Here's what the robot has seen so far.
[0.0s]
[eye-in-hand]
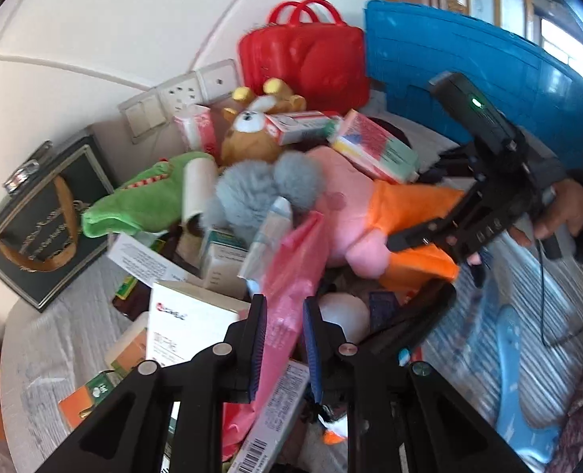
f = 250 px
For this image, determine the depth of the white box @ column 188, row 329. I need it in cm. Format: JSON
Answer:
{"value_cm": 14.6}
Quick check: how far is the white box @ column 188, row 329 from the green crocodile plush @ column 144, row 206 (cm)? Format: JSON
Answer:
{"value_cm": 16.6}
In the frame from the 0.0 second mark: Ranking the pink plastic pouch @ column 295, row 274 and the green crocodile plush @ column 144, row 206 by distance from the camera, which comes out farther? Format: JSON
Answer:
{"value": "green crocodile plush"}
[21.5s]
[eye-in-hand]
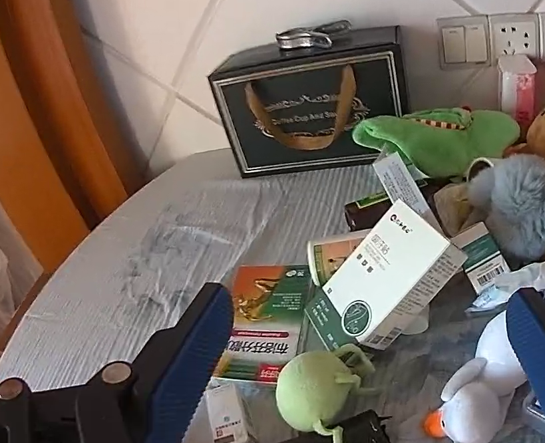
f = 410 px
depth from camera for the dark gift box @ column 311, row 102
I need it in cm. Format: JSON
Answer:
{"value_cm": 54.7}
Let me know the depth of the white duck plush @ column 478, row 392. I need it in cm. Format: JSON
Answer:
{"value_cm": 24.3}
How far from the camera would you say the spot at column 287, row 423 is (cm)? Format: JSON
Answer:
{"value_cm": 31.9}
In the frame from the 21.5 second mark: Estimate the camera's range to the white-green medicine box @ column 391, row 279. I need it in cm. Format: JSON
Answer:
{"value_cm": 31.9}
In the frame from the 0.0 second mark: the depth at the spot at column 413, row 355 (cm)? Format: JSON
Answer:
{"value_cm": 16.8}
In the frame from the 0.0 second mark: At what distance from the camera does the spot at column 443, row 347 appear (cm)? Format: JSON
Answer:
{"value_cm": 19.5}
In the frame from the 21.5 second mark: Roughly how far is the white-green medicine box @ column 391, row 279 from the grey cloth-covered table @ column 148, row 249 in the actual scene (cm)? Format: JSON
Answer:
{"value_cm": 39.0}
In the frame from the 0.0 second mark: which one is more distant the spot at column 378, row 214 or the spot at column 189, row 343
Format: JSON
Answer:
{"value": "spot at column 378, row 214"}
